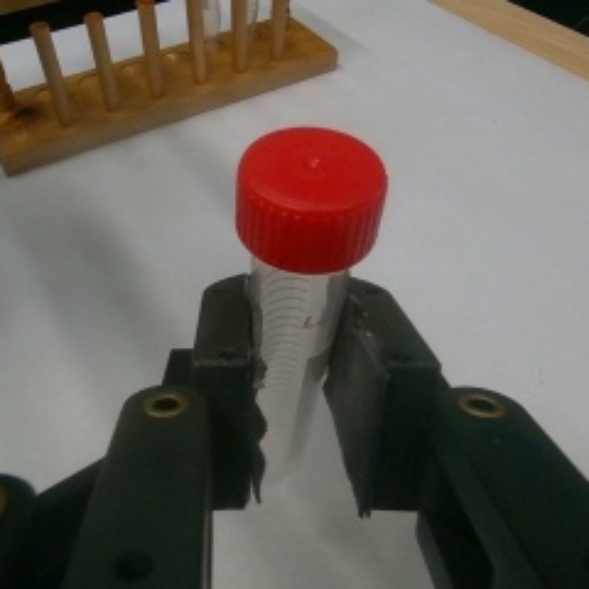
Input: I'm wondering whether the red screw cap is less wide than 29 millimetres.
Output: yep
